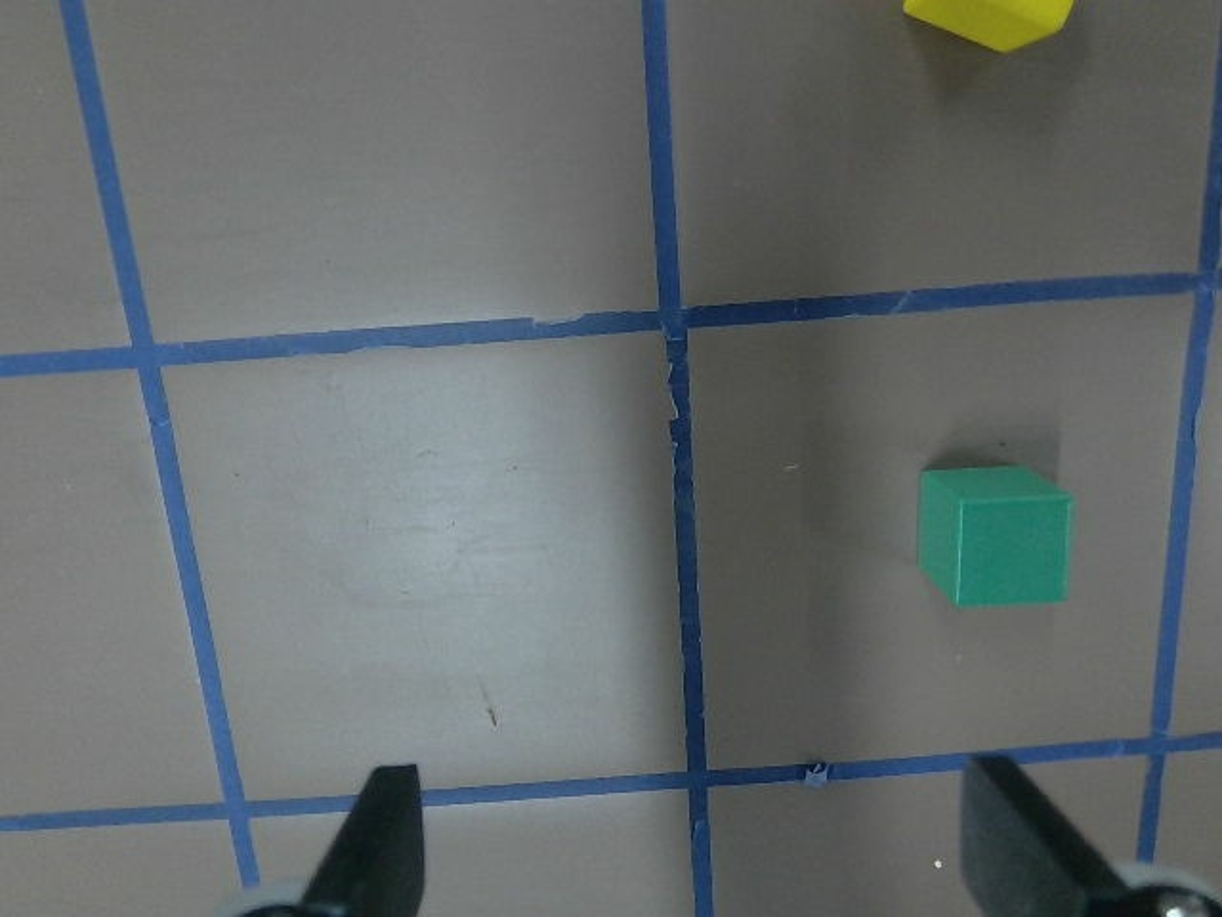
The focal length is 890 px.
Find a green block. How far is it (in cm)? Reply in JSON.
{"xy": [995, 524], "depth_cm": 37.4}
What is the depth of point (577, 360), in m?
0.404
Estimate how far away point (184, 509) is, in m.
0.420
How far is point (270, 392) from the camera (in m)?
0.406
